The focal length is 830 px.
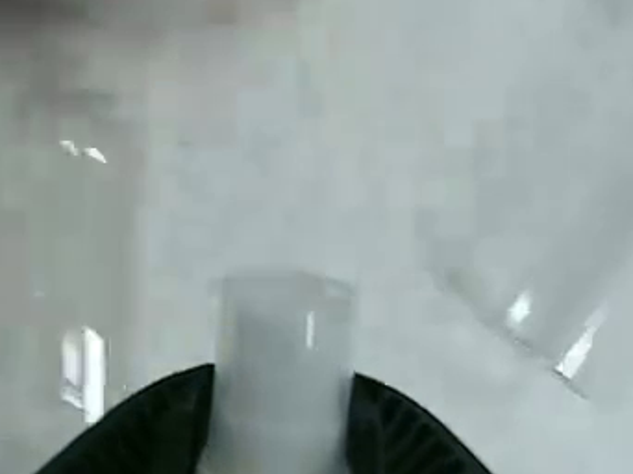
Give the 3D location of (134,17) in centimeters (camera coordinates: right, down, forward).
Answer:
(-5.1, -6.2, 24.1)

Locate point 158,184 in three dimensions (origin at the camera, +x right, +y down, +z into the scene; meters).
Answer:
(-0.047, -0.015, 0.247)

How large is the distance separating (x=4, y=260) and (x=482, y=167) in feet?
0.475

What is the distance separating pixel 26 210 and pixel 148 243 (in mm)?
36

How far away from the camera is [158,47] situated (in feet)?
0.796

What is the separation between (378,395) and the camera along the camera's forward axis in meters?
0.130

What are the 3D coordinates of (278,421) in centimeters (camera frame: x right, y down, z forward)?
(-0.5, 2.7, 11.9)

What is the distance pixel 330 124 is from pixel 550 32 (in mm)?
70

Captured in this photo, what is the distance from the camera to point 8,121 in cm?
24.2

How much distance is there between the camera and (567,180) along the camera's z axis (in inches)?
10.04

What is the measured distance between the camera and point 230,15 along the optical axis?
9.58 inches

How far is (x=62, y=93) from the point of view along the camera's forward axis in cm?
24.2

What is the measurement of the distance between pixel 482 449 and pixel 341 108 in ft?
0.381

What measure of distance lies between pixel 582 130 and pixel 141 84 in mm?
131

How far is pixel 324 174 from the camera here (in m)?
0.250

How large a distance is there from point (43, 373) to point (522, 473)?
154 millimetres

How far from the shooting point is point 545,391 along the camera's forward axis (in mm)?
262

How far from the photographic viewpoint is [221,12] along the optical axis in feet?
0.797
